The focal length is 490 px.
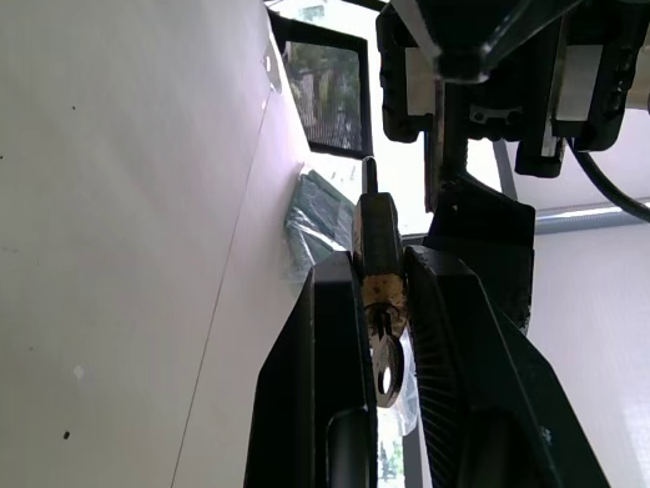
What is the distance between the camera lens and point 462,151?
13.5cm

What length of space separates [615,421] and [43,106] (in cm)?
85.0

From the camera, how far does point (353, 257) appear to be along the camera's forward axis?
102 mm

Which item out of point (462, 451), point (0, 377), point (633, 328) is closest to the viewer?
point (462, 451)

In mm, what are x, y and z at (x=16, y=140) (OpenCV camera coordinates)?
(-119, -40, 185)

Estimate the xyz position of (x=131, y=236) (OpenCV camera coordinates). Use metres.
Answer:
(-0.100, -0.004, 0.251)

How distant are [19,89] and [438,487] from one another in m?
0.206

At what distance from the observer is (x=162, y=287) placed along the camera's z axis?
0.276 m

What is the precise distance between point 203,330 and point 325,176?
0.367 m

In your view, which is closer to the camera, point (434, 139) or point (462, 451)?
point (462, 451)

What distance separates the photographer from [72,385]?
0.198 meters

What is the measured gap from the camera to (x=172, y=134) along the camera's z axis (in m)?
0.309

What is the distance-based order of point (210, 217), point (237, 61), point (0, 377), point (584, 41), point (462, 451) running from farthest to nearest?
point (237, 61)
point (210, 217)
point (0, 377)
point (584, 41)
point (462, 451)

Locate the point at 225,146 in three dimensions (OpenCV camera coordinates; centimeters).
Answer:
(-8.0, -7.8, 39.5)

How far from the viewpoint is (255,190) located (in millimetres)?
448

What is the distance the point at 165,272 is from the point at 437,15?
0.237m

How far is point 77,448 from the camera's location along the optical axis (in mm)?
197

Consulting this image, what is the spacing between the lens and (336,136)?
881 millimetres

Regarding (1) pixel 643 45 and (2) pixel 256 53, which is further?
(2) pixel 256 53

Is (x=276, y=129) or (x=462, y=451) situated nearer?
(x=462, y=451)

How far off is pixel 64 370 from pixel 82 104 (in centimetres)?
12.1

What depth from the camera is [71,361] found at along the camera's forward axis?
200mm

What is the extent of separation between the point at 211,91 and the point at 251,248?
0.132m
